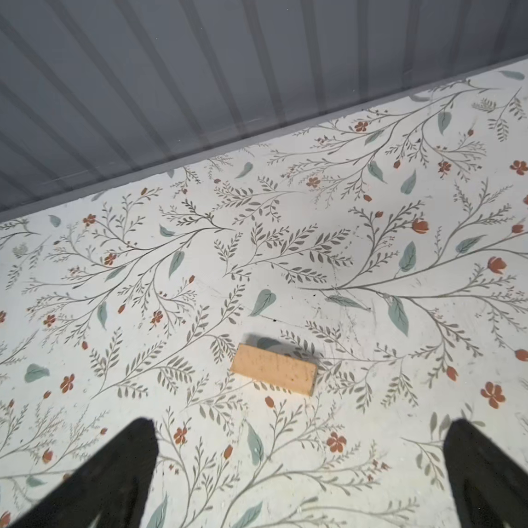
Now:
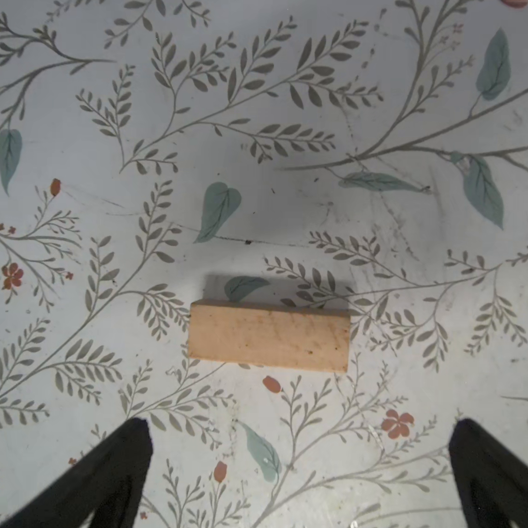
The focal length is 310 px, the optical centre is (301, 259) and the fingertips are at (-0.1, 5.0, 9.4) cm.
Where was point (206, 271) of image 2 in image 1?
[250, 331]
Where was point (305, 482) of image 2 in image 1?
[275, 471]
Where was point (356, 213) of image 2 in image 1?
[331, 315]
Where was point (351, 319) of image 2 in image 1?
[319, 371]
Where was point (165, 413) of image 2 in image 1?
[208, 407]
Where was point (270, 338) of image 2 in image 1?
[273, 368]
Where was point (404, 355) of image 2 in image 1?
[346, 399]
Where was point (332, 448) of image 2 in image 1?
[295, 450]
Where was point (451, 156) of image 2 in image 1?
[383, 295]
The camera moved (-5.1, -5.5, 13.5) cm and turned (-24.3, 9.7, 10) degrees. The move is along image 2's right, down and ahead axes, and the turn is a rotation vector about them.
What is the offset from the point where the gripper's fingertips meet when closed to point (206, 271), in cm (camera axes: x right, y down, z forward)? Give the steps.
In image 1: (250, 331)
Lens distortion: small, but non-square pixels can throw off triangulation
Depth by eye ≈ 15.9 cm
Right of the camera = (x − centre x) × depth ÷ focal length = (206 − 301) × 15.9 ÷ 310 = -4.9 cm
Down from the camera = (y − centre y) × depth ÷ focal length = (271 − 259) × 15.9 ÷ 310 = 0.6 cm
From the fingertips = (right, down, depth) − fingertips = (-4.9, 0.6, 15.9) − (-0.1, 5.0, 9.4) = (-4.8, -4.4, 6.5) cm
Is that point where the fingertips would close? no
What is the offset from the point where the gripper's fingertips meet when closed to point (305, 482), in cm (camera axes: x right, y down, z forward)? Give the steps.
In image 1: (275, 471)
Lens distortion: small
With the camera's turn undone = (275, 471) rotated by (24.3, -9.7, -10) degrees = (251, 322)
Disparity in y = 322 − 482 = -160 px
Pixels from centre = 322 − 259 = 63 px
Depth = (focal length × move down − pixels from centre × move ahead) ÷ disparity = (310 × (-5.5) − 63 × 13.5) ÷ (-160) = (-1705 − 850.5) ÷ (-160) = -2555.5 ÷ (-160) = 16.0 cm
Right of the camera ≈ 0.2 cm
Down from the camera ≈ 10.9 cm
From the fingertips = (right, down, depth) − fingertips = (0.2, 10.9, 16.0) − (-0.1, 5.0, 9.4) = (0.3, 5.9, 6.6) cm
Is that point where the fingertips would close? no
